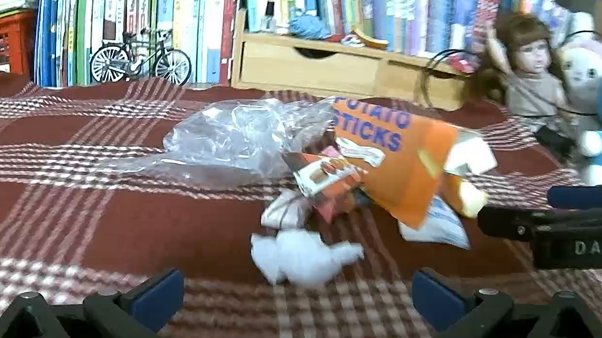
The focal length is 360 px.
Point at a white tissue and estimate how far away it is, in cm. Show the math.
Location: (298, 257)
Endpoints: (251, 253), (352, 263)
Span in the image = sqrt((352 - 251)**2 + (263 - 253)**2) = 101 px
Physical span ~ 5.9 cm
Distance from the camera = focal length * physical span / span in the image = 360 * 5.9 / 101 = 21.0 cm
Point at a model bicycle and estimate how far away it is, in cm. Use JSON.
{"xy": [113, 63], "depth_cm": 51.0}
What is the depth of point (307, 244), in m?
0.20
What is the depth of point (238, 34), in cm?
53.6
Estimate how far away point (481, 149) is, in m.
0.30
